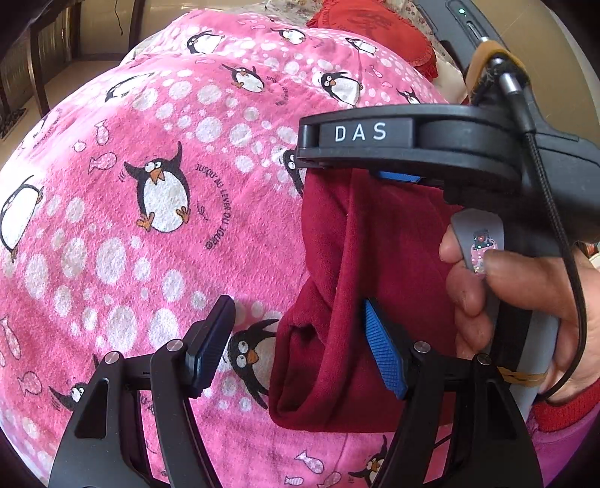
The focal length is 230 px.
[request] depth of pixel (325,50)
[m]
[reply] 0.211
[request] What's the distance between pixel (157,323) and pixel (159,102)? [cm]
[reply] 15.2
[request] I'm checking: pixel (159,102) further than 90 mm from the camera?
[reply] Yes.
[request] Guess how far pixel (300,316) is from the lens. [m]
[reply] 0.120
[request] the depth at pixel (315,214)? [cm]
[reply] 14.1
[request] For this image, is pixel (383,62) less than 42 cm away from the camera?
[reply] Yes.
